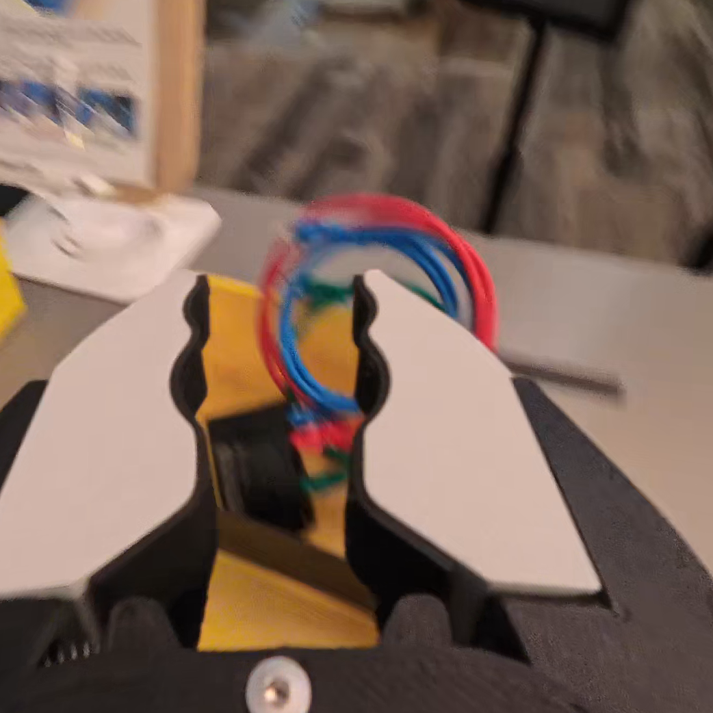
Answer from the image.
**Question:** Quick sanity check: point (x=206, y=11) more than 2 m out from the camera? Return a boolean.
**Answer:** true

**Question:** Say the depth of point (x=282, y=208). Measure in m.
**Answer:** around 0.610 m

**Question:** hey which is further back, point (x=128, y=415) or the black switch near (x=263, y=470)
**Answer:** the black switch near (x=263, y=470)

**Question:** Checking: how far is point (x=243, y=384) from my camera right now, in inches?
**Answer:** around 17.1 in

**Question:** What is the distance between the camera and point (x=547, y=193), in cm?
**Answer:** around 189.9 cm

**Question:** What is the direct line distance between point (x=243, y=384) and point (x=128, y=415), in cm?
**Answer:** around 35.6 cm

